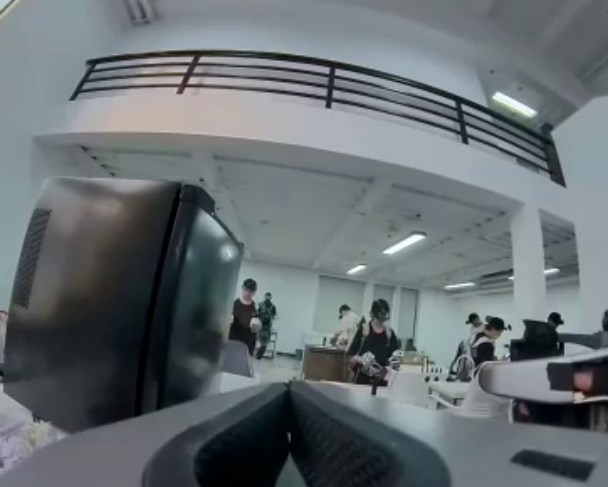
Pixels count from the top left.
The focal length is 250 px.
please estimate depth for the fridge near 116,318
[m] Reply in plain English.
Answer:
The distance between the camera and the fridge near 116,318 comes out to 0.33 m.
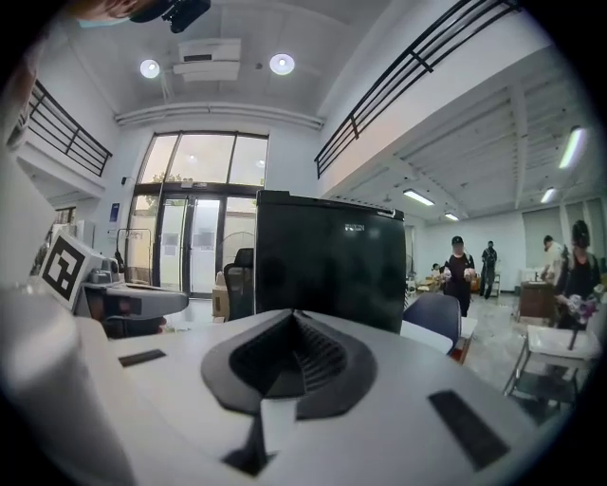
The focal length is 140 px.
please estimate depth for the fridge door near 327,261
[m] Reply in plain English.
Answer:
The distance between the camera and the fridge door near 327,261 comes out to 0.28 m.
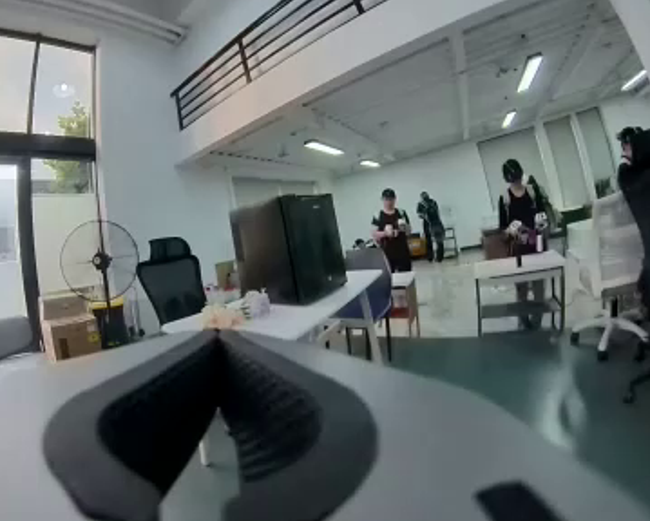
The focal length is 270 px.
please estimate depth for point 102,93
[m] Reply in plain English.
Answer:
The distance between the camera and point 102,93 comes out to 2.42 m.
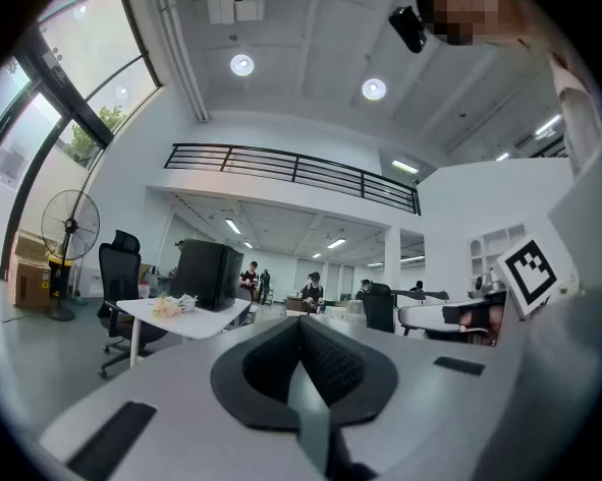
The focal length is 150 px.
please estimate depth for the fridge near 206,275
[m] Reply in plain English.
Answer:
The distance between the camera and the fridge near 206,275 comes out to 0.98 m.
